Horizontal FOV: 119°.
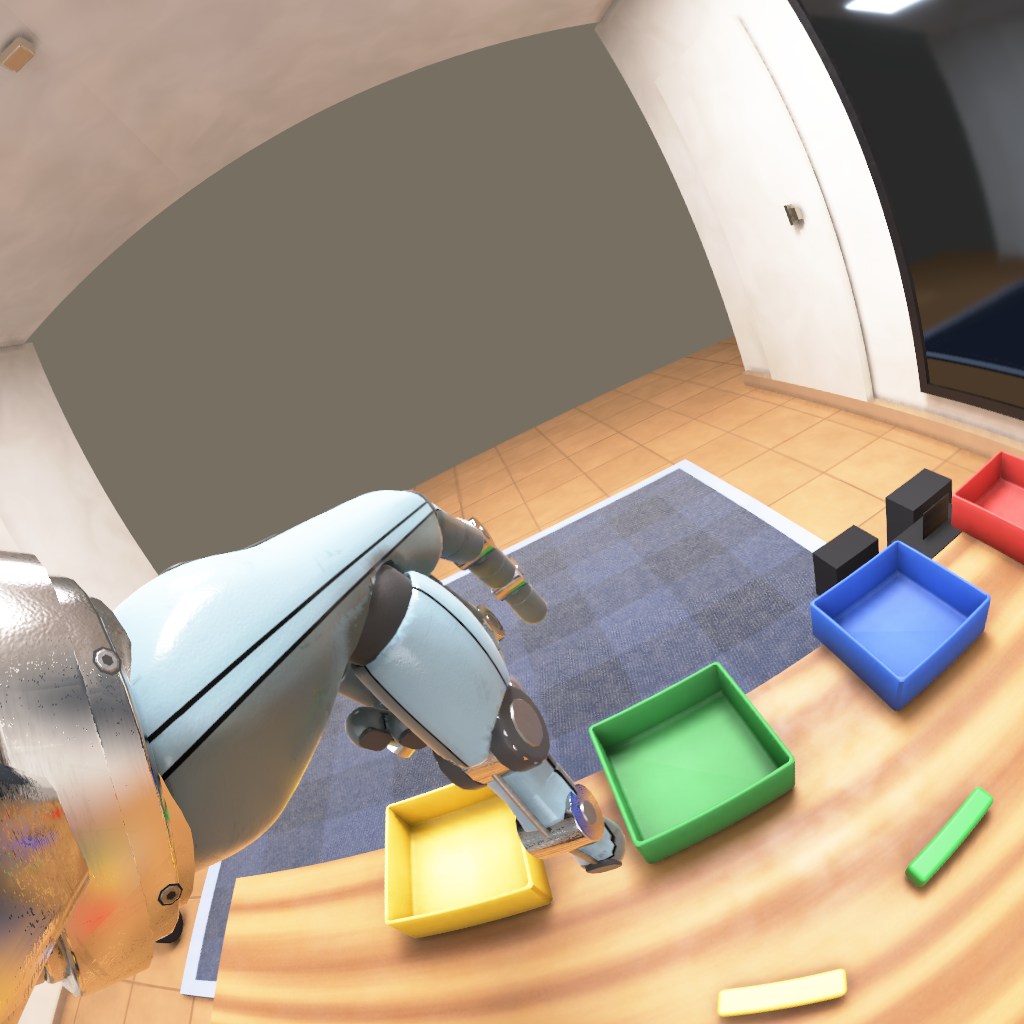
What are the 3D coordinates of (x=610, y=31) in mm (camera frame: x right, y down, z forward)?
(614, -2996, 1980)

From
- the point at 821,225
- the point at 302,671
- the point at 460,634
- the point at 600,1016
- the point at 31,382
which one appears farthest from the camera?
the point at 31,382

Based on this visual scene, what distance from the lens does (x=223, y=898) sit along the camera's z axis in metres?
1.096

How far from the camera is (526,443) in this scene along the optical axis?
4.003 metres

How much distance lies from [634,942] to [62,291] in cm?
377.7

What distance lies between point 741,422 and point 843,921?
2.801 m

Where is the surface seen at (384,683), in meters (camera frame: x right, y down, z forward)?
(-0.028, 0.038, 0.102)

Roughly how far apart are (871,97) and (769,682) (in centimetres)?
204.6

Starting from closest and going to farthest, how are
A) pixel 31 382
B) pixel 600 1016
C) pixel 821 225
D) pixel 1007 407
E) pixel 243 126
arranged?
1. pixel 600 1016
2. pixel 1007 407
3. pixel 821 225
4. pixel 243 126
5. pixel 31 382

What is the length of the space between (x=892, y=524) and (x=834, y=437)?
0.966 metres

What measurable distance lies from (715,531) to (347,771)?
1.651 m

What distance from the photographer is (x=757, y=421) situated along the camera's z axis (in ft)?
8.240

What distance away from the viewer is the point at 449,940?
224 mm

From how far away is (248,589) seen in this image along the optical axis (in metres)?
0.068

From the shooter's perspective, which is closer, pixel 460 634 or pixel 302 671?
pixel 302 671

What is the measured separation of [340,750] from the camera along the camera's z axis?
1.627 m

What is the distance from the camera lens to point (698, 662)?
1322 mm

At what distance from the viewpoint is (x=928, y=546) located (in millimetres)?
915

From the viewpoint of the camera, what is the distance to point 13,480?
71.28 inches

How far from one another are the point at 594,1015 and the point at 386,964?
14.2cm

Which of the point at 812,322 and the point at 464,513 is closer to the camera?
the point at 812,322

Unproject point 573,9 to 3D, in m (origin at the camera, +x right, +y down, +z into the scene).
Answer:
(0.358, -2.923, 1.775)

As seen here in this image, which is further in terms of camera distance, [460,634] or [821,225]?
[821,225]
